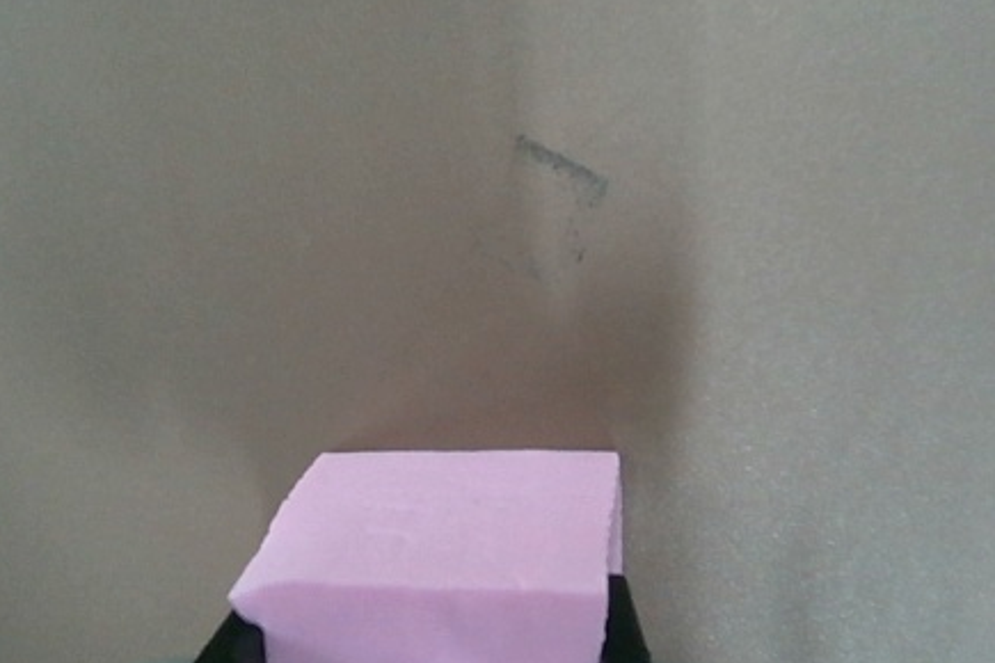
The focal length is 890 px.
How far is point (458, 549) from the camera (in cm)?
13.3
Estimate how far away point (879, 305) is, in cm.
16.9
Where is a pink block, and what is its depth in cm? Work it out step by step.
Location: (424, 590)
Opposite edges: (268, 653), (598, 653)
Apparent span = 598 − 268 = 330 px
True span ≈ 4.7 cm
Depth = focal length × true span ÷ apparent span = 890 × 4.7 ÷ 330 = 12.7 cm
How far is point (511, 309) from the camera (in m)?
0.18
